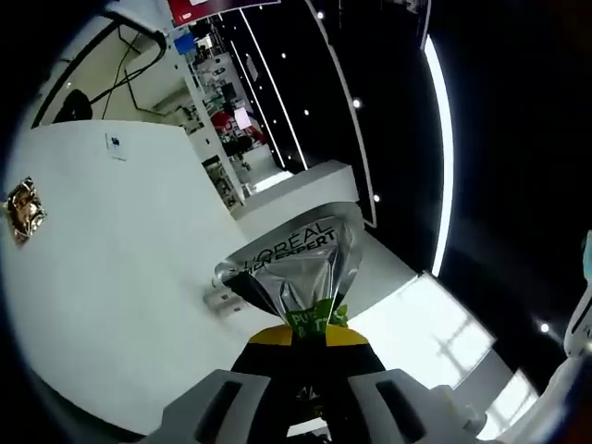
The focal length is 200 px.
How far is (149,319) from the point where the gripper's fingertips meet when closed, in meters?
0.228

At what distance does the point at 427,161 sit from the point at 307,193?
1814mm

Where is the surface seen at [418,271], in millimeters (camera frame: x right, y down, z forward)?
(1813, 586, 2712)

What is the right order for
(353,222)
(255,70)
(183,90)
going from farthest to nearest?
(255,70)
(183,90)
(353,222)

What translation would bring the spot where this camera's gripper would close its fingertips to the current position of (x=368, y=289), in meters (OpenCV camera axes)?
(0.965, 0.771, 2.652)

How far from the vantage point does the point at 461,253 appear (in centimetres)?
199.8

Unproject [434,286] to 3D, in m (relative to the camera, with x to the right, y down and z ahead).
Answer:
(1.968, 0.784, 2.436)

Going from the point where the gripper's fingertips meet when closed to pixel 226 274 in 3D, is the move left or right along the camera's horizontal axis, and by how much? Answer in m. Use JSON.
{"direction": "left", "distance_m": 0.043}

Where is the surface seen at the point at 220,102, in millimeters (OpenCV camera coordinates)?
(-2207, -3470, 3912)

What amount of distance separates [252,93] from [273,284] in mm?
6391

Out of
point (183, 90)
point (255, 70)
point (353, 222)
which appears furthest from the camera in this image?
point (255, 70)

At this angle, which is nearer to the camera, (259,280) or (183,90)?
(259,280)

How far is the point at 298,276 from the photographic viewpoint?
0.103 meters

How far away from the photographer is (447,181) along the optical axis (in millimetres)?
1437

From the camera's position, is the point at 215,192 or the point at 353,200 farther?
the point at 353,200

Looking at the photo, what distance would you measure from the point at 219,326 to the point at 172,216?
0.283m

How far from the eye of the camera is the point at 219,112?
3329 mm

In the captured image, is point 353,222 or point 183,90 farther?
point 183,90

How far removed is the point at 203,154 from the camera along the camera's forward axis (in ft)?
6.420

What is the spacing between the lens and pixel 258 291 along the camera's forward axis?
0.101m

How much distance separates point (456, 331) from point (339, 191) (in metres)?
2.839

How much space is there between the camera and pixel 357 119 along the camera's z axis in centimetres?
244.4

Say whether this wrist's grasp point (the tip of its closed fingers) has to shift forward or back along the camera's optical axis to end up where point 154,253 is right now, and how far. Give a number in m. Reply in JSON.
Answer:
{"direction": "forward", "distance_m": 0.148}

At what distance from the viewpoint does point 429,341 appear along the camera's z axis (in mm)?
1878

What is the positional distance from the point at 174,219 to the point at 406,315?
2.810m

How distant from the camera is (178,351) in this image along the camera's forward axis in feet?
0.666

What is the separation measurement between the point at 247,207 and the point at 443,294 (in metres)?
3.295
